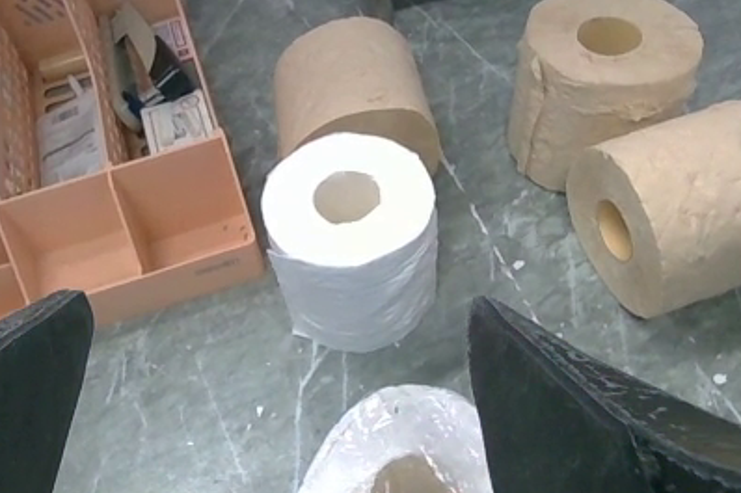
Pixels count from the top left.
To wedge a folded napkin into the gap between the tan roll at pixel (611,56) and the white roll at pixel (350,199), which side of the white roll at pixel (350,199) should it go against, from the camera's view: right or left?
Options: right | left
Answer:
right
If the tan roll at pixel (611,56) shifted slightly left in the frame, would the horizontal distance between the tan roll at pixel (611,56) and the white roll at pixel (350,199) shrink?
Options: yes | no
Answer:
yes
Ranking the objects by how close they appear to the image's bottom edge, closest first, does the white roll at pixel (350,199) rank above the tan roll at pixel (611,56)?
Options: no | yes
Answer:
yes
